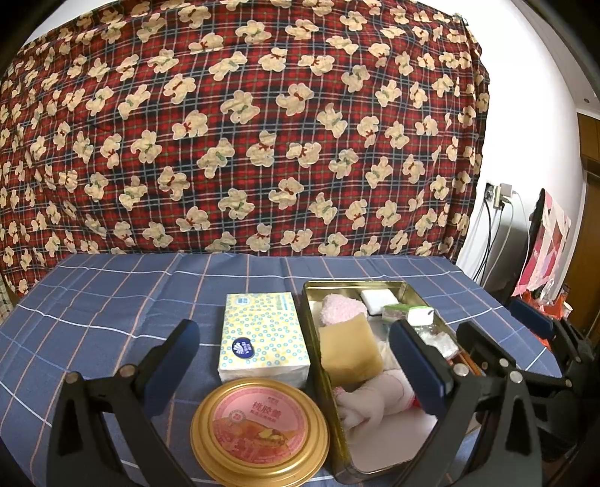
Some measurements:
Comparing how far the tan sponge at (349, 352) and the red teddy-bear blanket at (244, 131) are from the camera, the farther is the red teddy-bear blanket.
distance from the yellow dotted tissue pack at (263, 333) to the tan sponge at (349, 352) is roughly 9.5 cm
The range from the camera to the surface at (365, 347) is 20.3 cm.
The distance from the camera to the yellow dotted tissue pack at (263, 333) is 24.0 cm.
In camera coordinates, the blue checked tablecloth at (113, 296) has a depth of 31.9 cm.
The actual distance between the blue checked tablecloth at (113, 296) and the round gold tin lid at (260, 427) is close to 35.7 cm.
